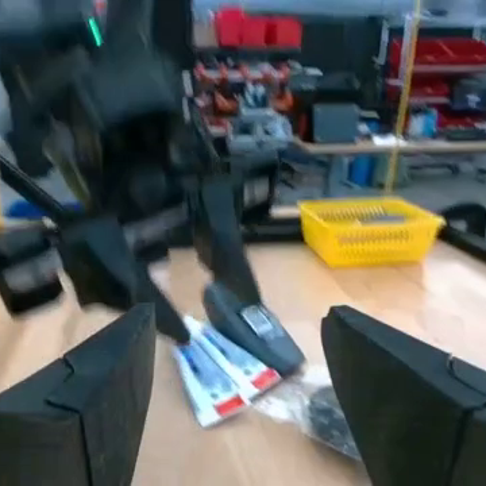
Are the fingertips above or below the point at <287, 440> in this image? above
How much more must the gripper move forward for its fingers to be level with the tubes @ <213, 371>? 180 mm
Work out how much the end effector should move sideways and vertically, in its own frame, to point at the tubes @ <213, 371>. 5 mm right, 150 mm down
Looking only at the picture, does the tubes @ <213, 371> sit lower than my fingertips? yes
